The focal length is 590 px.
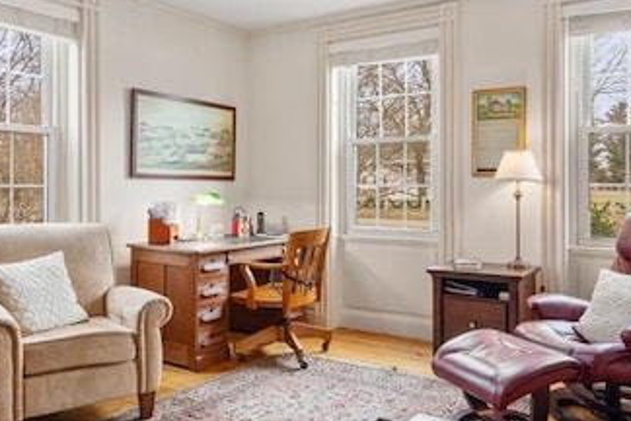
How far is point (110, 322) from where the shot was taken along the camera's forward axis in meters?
3.07

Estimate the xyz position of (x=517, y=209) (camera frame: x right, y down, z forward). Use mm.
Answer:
(1299, -9, 3714)

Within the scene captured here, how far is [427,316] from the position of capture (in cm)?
424

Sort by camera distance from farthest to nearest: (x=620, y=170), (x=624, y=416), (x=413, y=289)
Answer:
(x=413, y=289)
(x=620, y=170)
(x=624, y=416)

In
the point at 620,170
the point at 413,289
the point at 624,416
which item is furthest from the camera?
the point at 413,289

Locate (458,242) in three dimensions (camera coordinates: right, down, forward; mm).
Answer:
(1001, 220, 4046)

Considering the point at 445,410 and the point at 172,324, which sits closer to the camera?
the point at 445,410

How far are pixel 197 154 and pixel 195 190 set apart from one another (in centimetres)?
27

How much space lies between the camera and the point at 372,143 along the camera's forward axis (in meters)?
4.55

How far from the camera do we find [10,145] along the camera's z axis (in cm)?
362

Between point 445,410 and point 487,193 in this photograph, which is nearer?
point 445,410

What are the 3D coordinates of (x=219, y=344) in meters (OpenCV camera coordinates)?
(-0.60, 0.84, 3.79)

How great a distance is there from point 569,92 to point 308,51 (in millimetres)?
2041

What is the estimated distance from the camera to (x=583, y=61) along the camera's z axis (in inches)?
143

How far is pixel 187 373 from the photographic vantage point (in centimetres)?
364

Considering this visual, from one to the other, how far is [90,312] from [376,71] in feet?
8.75

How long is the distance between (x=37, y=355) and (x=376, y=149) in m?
2.78

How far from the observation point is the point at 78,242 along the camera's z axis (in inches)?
130

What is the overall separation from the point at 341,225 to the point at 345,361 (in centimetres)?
123

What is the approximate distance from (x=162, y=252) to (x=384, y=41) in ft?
7.19

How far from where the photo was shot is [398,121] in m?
4.44

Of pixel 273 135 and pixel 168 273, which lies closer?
pixel 168 273

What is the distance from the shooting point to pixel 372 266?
178 inches
